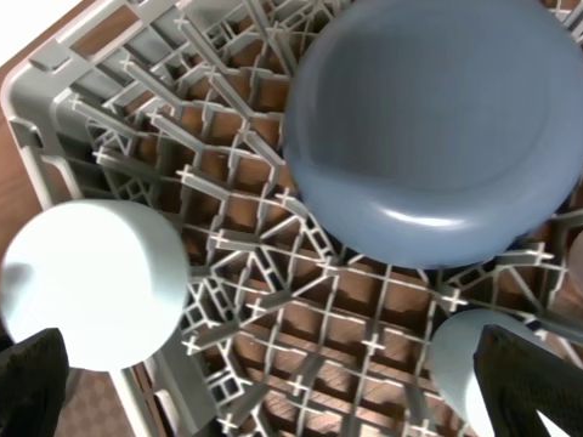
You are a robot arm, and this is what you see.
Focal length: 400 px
**Tell me which of point (290, 399) and point (553, 61) sits nearer to the lens.**
Point (553, 61) sits closer.

**Tell me which of point (23, 88) and point (497, 357) sits nearer to the lens.**
Point (497, 357) sits closer.

**Tell me which of point (316, 131) and point (47, 18) sits nearer to the lens.**
Point (316, 131) sits closer.

**Work out how far point (292, 67) is from the camera's viewpoint. I need it in inches.**
Its depth is about 13.7 in.

**What's the length of the vector from point (292, 67) to point (47, 18) (inches)?**
I'd say 11.8 in.

**Can you estimate how far point (497, 357) is from point (553, 61) (inches)?**
approx 8.2 in

**What distance separates point (290, 399) from point (316, 131) (inches)?**
It comes to 8.4 in.

